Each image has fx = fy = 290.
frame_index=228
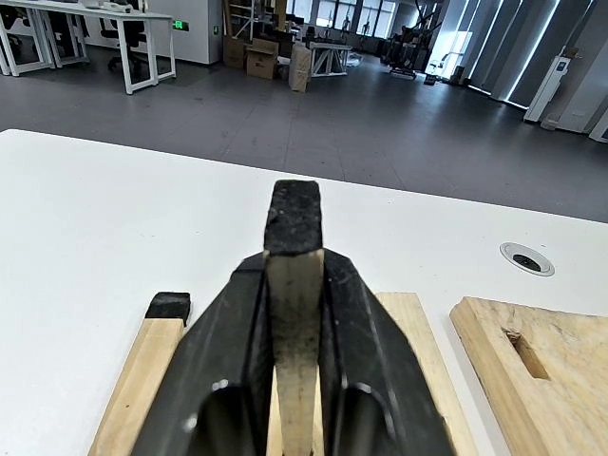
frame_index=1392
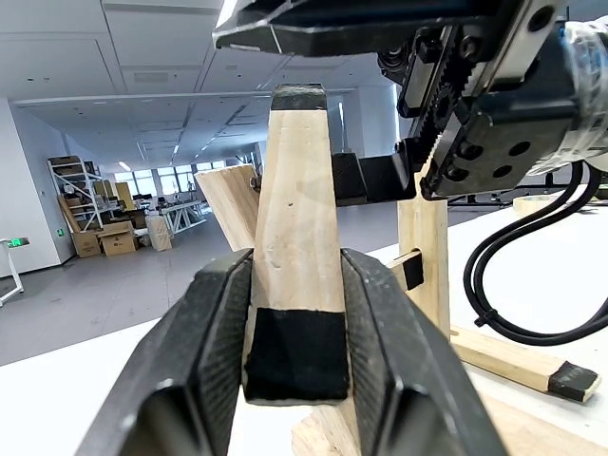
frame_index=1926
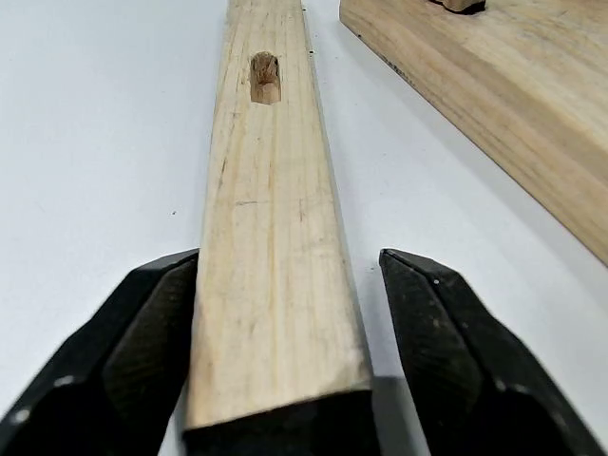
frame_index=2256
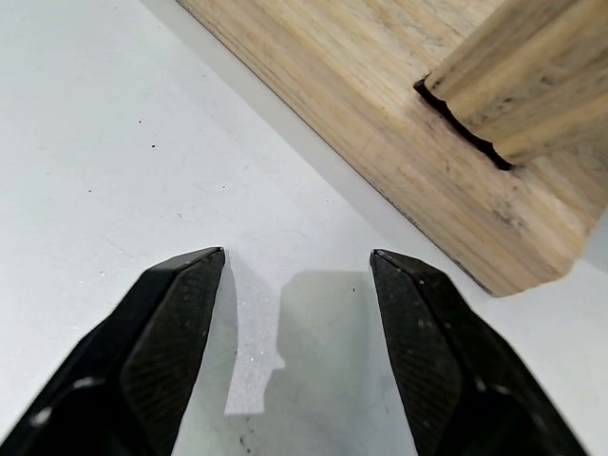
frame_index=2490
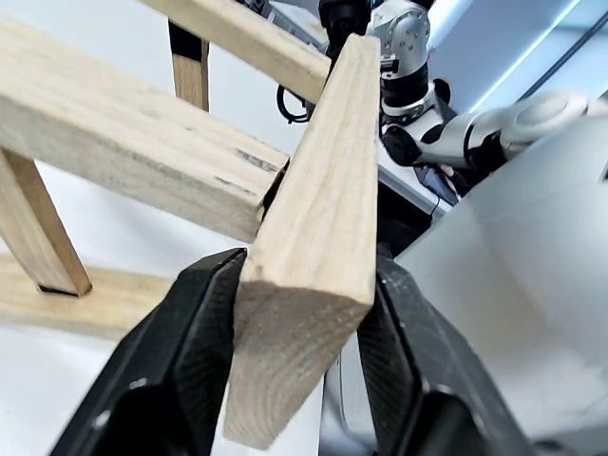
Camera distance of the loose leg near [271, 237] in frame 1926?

About 8.1 cm.

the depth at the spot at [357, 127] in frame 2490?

About 11.1 cm.

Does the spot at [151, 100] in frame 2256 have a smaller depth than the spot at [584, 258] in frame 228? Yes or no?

Yes.

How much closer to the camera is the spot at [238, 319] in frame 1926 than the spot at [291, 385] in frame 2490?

2.1 cm.

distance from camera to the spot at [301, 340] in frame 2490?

About 7.4 cm.

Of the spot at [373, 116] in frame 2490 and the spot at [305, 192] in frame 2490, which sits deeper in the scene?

The spot at [373, 116] in frame 2490.

